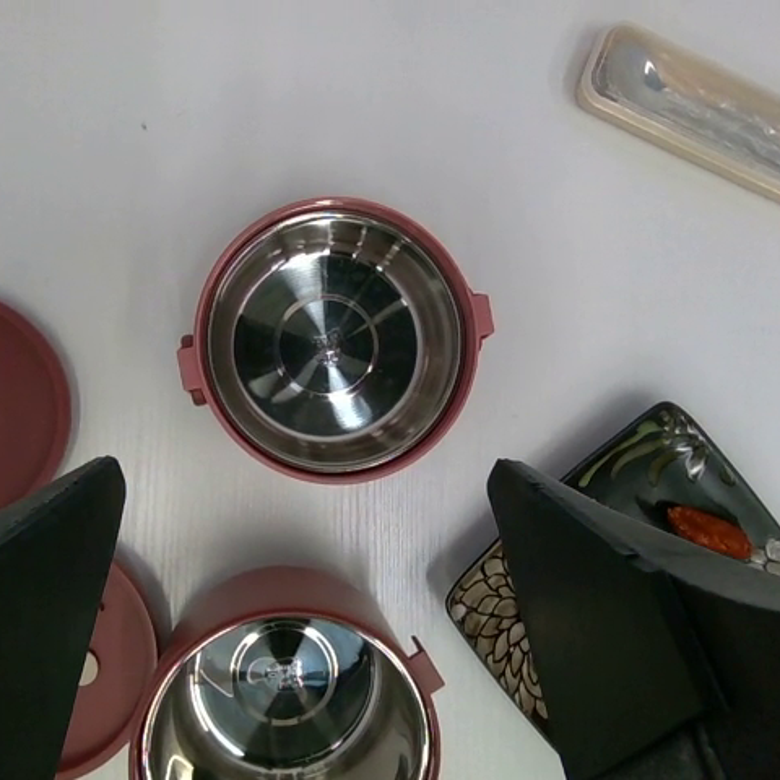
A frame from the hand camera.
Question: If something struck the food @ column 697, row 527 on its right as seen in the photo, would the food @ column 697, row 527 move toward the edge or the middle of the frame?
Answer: the middle

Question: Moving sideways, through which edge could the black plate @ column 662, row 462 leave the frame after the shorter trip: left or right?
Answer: right

